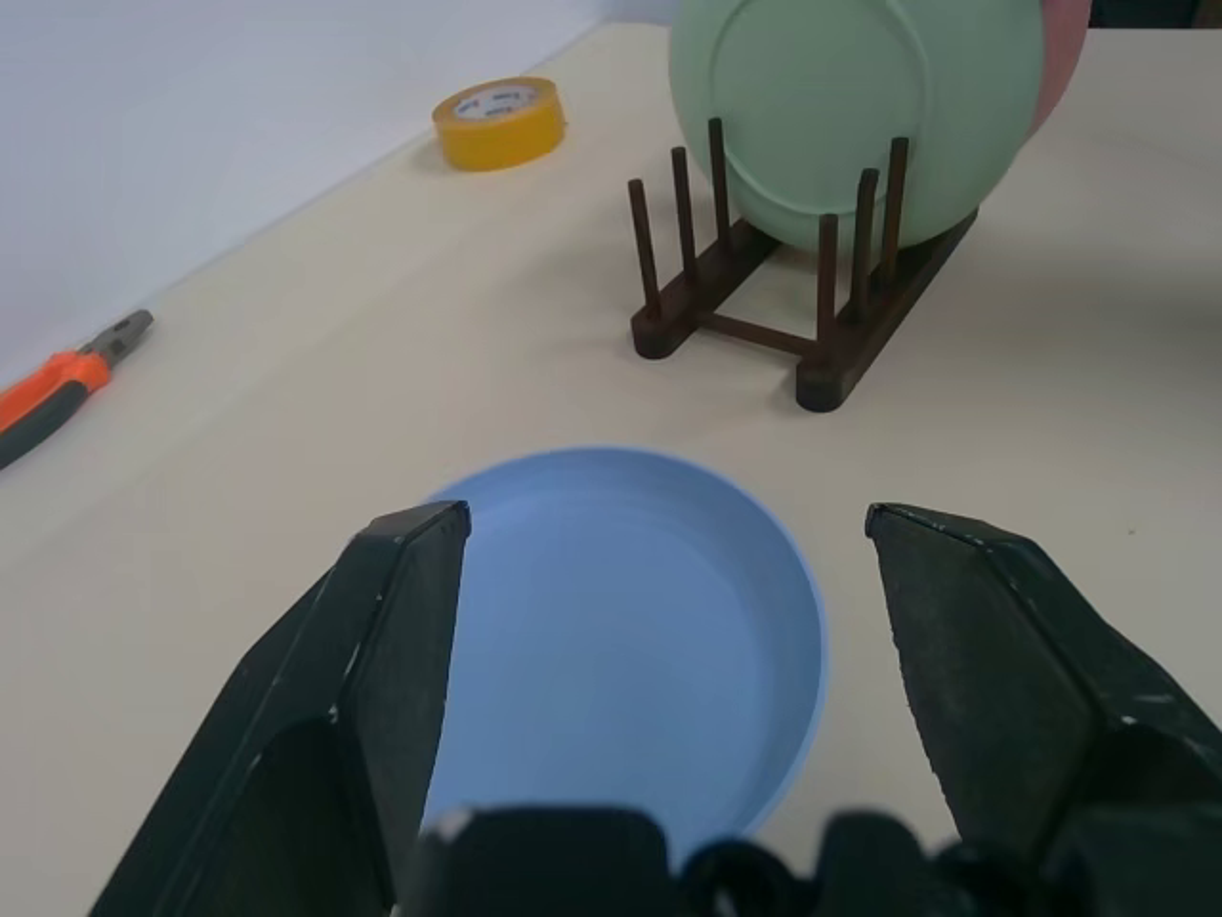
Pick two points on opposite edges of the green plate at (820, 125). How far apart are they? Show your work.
Actual size ≈ 16.7 cm
Opposite edges: (680, 125), (1030, 125)
Apparent size = 1030 - 680 = 350 px
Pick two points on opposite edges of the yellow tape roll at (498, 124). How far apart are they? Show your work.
Actual size ≈ 10.1 cm
Opposite edges: (441, 140), (561, 107)
Apparent size = √((561 - 441)² + (140 - 107)²) = 124 px
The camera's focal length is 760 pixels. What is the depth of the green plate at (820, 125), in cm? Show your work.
Depth = focal length × actual size / apparent size = 760 × 16.7 / 350 = 36.3 cm
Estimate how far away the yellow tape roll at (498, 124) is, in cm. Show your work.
Depth = focal length × actual size / apparent size = 760 × 10.1 / 124 = 61.9 cm
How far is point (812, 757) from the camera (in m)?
0.238
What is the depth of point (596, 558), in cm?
30.5
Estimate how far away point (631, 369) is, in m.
0.394
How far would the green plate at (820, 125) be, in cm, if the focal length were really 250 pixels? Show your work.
Depth = focal length × actual size / apparent size = 250 × 16.7 / 350 = 11.9 cm
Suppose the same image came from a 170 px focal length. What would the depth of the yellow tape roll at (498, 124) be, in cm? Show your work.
Depth = focal length × actual size / apparent size = 170 × 10.1 / 124 = 13.8 cm
